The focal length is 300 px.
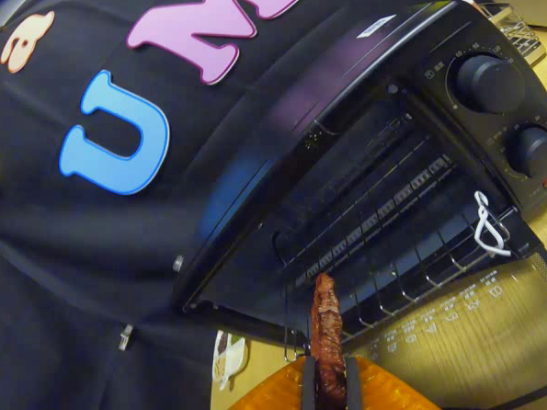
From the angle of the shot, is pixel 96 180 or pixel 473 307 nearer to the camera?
pixel 473 307

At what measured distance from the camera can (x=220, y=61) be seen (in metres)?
0.609

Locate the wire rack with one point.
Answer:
[392, 253]

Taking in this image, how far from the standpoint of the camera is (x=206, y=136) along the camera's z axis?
2.290 feet

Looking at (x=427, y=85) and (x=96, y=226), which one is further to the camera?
(x=96, y=226)

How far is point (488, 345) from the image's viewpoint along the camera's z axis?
0.153 m

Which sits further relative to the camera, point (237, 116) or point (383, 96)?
point (237, 116)

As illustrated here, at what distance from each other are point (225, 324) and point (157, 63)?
66.6 cm

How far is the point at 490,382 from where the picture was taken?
131 mm

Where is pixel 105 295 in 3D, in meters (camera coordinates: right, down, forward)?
(-0.609, 0.333, 0.898)

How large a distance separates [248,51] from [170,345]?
1029 millimetres

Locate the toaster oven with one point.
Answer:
(375, 171)

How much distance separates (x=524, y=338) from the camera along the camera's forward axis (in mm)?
131

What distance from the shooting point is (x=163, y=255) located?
841mm

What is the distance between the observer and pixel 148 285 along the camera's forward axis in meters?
0.886

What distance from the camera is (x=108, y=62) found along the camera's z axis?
59.2 centimetres

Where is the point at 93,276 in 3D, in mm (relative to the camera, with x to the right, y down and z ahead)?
(-628, 247, 868)

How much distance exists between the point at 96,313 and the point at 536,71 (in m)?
1.376

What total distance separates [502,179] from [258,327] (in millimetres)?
249
